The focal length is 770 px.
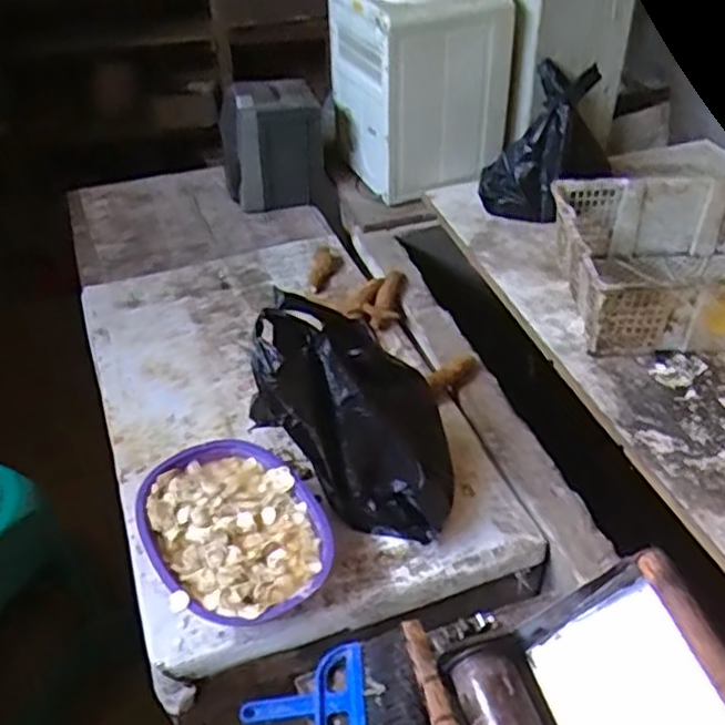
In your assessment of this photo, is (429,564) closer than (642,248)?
Yes

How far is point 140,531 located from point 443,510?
433 mm

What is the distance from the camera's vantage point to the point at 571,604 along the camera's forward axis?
66.8cm

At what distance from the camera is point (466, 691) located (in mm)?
652

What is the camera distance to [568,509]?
1.105m

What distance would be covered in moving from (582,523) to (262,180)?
3.741 ft

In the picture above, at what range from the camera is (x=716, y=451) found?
1.153 metres

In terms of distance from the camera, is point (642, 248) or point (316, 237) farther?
point (316, 237)

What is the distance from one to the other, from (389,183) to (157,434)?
0.819 metres

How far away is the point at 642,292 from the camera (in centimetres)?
124.9

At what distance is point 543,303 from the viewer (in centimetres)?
144.6

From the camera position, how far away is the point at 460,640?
0.678 m

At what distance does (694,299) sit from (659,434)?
0.232 metres

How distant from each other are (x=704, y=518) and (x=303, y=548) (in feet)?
1.819

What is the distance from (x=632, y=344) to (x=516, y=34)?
772 millimetres

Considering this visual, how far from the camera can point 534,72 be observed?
1715 millimetres

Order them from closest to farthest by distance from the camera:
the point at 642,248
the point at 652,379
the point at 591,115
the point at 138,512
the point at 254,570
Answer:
the point at 254,570 → the point at 138,512 → the point at 652,379 → the point at 642,248 → the point at 591,115

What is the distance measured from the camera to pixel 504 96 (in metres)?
1.739

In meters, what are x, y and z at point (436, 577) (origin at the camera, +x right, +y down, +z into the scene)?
(0.100, 0.291, 1.041)

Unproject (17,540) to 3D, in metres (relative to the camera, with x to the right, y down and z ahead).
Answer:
(-0.581, 0.299, 1.291)

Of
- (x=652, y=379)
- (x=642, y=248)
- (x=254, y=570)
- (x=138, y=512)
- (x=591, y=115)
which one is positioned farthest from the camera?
(x=591, y=115)

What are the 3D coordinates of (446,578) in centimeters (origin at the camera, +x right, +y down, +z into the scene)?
(11.4, 29.3, 104.3)

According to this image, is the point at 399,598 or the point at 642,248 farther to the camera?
the point at 642,248
